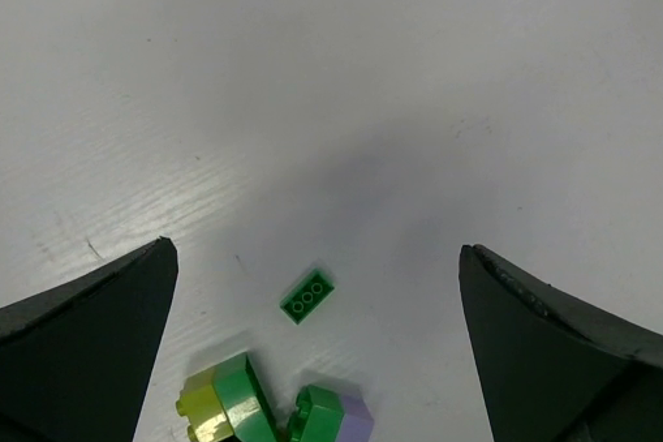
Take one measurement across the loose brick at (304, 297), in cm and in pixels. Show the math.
Actual span ~ 3.3 cm
Edge pixels: (287, 315), (326, 276)
Span in pixels = sqrt((326 - 287)**2 + (315 - 276)**2) = 55 px
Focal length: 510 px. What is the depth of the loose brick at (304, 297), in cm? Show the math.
Distance = focal length * actual span / span in pixels = 510 * 3.3 / 55 = 30.6 cm
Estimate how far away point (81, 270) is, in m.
0.298
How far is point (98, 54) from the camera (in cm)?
30.1
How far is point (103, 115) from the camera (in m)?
0.301
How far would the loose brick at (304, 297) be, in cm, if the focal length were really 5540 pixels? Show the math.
Distance = focal length * actual span / span in pixels = 5540 * 3.3 / 55 = 332.4 cm
